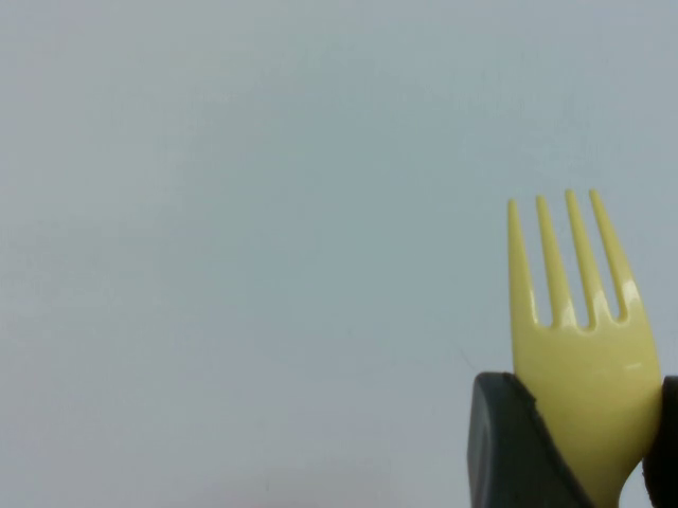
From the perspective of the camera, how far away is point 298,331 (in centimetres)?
36.0

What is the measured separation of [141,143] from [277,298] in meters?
0.108

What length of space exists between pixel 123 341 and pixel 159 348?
1.8 cm

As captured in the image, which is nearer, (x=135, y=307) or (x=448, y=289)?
(x=135, y=307)

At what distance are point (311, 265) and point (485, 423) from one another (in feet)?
0.859

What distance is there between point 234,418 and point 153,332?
0.072 meters

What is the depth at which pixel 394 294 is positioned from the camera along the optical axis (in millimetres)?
389

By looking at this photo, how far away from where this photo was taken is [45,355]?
293 mm

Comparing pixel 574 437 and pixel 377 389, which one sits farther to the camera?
pixel 377 389

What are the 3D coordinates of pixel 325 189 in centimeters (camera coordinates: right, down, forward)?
(-0.5, -3.9, 34.5)

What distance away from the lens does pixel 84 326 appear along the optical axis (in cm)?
29.8

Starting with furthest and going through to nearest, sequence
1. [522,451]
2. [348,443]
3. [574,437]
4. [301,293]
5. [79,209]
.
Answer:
[348,443]
[301,293]
[79,209]
[574,437]
[522,451]

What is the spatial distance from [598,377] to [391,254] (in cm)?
26.2

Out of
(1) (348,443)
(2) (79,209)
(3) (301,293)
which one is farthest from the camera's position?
(1) (348,443)

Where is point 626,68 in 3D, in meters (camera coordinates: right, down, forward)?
(0.197, -0.132, 0.436)

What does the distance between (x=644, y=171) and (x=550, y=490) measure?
0.444 meters

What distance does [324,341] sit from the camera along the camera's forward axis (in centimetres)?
37.1

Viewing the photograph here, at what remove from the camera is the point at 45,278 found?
0.936ft

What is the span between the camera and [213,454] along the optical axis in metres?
0.352

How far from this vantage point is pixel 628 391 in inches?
4.64

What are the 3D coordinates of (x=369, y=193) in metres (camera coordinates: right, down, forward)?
(0.019, -0.039, 0.360)

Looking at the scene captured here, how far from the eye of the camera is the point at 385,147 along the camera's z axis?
358mm

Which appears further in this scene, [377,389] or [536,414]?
[377,389]
